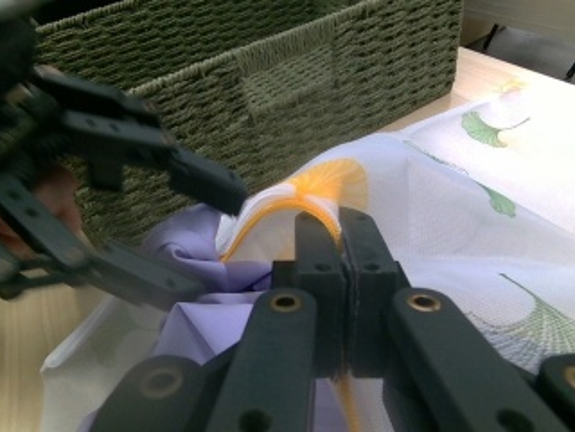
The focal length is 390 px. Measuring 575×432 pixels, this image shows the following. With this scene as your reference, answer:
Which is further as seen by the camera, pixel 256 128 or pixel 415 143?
pixel 415 143

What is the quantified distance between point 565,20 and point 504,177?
128.9 cm

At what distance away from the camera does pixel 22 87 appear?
6.40 inches

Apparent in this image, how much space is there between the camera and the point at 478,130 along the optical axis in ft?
1.162

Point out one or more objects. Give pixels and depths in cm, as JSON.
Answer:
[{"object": "cloth", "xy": [203, 324], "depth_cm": 9.9}]

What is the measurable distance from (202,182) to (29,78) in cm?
8.3

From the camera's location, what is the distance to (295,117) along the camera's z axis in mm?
323

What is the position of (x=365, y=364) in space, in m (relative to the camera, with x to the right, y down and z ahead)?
(0.016, 0.030, 0.080)

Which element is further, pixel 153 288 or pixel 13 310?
pixel 13 310

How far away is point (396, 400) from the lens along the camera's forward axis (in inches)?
2.72

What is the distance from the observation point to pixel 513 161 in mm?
318

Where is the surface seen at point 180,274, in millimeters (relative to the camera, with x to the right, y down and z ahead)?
(-43, 24, 160)

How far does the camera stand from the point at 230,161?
314 millimetres

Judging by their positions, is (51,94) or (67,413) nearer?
(51,94)

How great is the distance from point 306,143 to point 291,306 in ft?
0.933

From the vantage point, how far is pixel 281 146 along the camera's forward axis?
0.331m

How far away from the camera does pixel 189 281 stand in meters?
0.157

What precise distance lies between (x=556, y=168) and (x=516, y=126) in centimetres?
6.2
